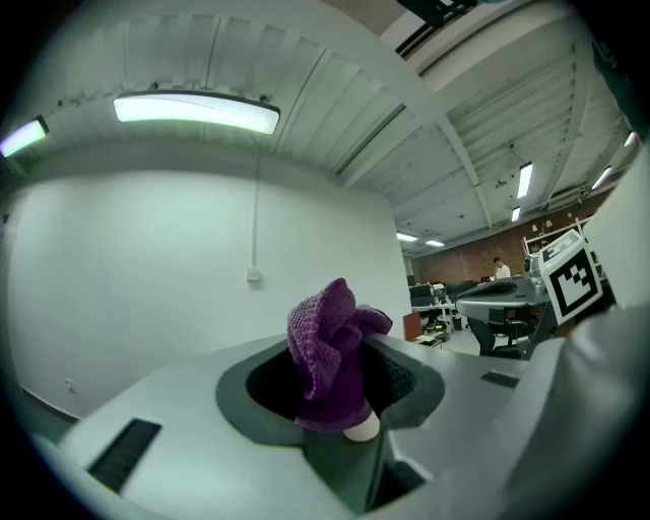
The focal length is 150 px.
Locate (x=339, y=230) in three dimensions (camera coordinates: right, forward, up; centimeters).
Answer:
(13.7, 154.0, 28.9)

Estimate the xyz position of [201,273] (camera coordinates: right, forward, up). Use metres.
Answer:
(-0.820, 0.846, -0.102)

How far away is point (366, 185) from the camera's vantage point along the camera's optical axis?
200.2 cm

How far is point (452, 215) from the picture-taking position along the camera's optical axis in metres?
3.02

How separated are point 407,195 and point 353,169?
4.162ft

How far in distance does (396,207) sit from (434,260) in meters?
3.52

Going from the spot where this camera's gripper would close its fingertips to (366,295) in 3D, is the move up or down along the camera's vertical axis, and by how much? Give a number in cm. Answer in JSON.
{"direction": "down", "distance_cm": 32.9}

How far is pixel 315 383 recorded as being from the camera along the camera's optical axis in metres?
0.06

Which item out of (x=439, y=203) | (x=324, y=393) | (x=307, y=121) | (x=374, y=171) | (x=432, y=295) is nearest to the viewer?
(x=324, y=393)

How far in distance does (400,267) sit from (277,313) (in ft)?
5.52

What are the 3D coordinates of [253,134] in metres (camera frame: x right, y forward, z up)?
(-0.644, 1.063, 1.096)

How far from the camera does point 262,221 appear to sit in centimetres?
114.1

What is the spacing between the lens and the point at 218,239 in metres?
0.95

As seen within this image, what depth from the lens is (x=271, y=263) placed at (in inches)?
43.95

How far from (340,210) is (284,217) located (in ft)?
2.11

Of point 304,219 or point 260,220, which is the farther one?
point 304,219

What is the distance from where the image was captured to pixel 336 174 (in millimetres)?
1730

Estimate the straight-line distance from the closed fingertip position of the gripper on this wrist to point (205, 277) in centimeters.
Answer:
109.8

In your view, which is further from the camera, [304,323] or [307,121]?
[307,121]

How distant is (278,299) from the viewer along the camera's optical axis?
108.8cm

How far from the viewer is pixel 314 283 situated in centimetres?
126.8

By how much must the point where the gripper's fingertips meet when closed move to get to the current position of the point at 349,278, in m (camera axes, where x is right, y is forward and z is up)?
(0.222, 1.368, -0.147)

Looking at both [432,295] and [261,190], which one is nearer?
[261,190]

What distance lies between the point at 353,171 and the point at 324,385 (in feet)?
6.09

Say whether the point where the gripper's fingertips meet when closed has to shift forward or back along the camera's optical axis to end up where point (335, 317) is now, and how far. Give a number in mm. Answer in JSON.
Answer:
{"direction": "back", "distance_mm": 22}

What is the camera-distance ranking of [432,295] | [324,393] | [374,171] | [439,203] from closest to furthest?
[324,393]
[374,171]
[439,203]
[432,295]

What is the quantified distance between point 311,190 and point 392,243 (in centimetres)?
128.2
